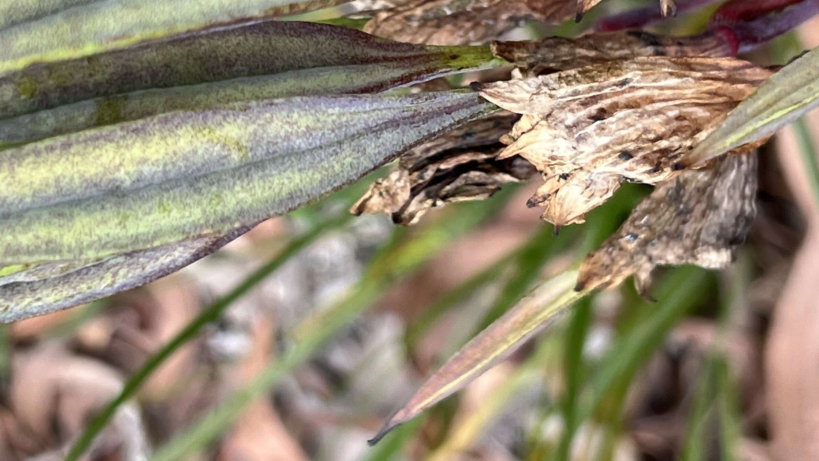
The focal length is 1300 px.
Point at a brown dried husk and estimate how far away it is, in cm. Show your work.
Pixel: (615, 122)
Edge pixels: (501, 155), (768, 72)
Span in the image = √((768 − 501)² + (155 − 72)²) = 280 px
Real span ≈ 3.1 cm
Depth = focal length × real span / span in the image = 1300 × 3.1 / 280 = 14.4 cm
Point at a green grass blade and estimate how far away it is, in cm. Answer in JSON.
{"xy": [173, 350], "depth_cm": 22.1}
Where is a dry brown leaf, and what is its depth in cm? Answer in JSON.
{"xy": [806, 382], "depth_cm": 28.7}
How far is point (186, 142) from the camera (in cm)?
13.7
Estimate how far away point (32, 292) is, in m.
0.146
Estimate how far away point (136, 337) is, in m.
0.379
